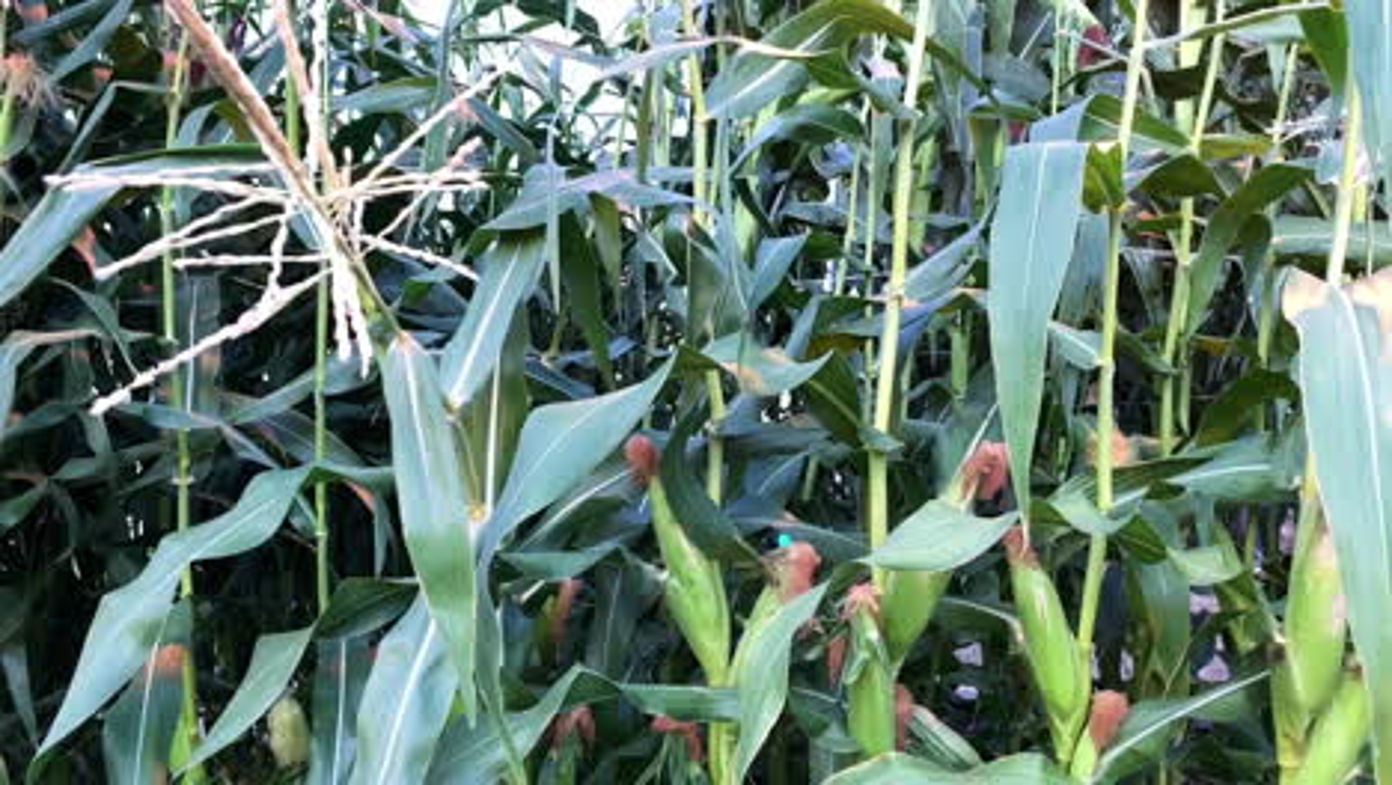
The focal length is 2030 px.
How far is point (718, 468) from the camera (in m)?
2.308
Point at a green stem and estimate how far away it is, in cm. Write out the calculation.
Position in the image: (322, 444)
Endpoints: (322, 280), (322, 611)
Span in pixels = 611 − 280 = 331 px
Actual span ≈ 38.3 cm
Distance from the camera = focal length × actual span ÷ span in pixels = 2030 × 38.3 ÷ 331 = 234.9 cm
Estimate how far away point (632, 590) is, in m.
2.353
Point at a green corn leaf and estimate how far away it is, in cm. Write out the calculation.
Position in the image: (432, 498)
Endpoints: (403, 337), (471, 709)
Span in pixels = √((471 − 403)² + (709 − 337)²) = 378 px
Actual span ≈ 34.4 cm
Distance from the camera = focal length × actual span ÷ span in pixels = 2030 × 34.4 ÷ 378 = 184.7 cm
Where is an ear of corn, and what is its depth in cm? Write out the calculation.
Position in the image: (691, 587)
Endpoints: (638, 438), (724, 682)
Span in pixels = √((724 − 638)² + (682 − 438)²) = 259 px
Actual span ≈ 27.8 cm
Distance from the camera = focal length × actual span ÷ span in pixels = 2030 × 27.8 ÷ 259 = 217.9 cm
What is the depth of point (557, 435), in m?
2.056
